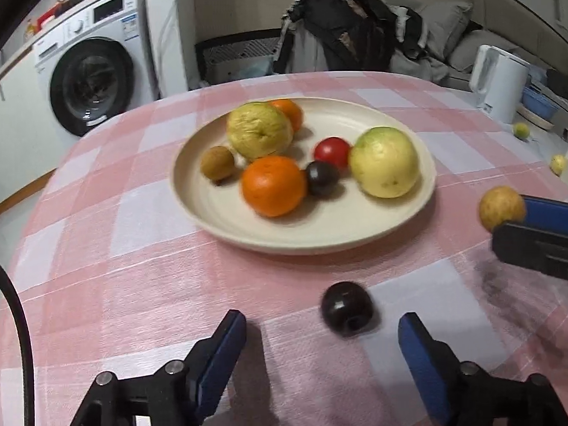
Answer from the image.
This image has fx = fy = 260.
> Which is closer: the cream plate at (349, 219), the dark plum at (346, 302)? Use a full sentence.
Between the cream plate at (349, 219) and the dark plum at (346, 302), the one closer to the camera is the dark plum.
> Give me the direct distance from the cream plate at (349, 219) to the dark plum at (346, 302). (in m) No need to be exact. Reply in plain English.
Straight-line distance, the cream plate at (349, 219) to the dark plum at (346, 302): 0.07 m.
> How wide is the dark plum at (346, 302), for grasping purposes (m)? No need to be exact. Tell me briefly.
The dark plum at (346, 302) measures 0.02 m across.
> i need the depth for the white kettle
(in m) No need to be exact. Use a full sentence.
Along the camera's viewing axis, the white kettle is 0.49 m out.
